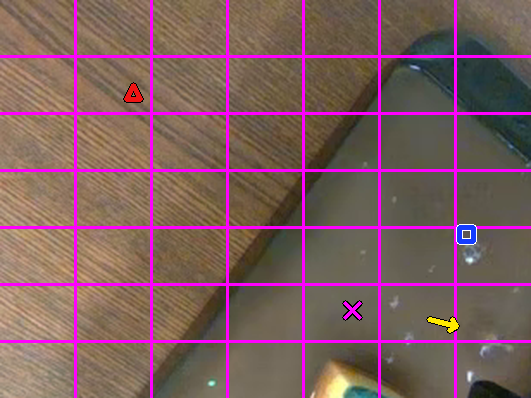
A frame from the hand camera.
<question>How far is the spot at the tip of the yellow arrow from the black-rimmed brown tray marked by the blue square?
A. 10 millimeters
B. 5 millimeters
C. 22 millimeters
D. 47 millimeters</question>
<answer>D</answer>
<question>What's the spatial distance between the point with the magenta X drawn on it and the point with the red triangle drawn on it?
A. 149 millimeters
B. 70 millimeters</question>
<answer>A</answer>
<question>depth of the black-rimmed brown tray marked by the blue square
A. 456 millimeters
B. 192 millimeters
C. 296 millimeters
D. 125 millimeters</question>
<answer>C</answer>
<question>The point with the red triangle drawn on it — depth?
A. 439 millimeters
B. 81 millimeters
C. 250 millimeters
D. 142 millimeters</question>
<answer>C</answer>
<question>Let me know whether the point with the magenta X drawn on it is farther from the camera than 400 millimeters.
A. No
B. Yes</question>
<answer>A</answer>
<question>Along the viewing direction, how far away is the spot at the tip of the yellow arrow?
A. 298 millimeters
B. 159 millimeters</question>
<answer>A</answer>
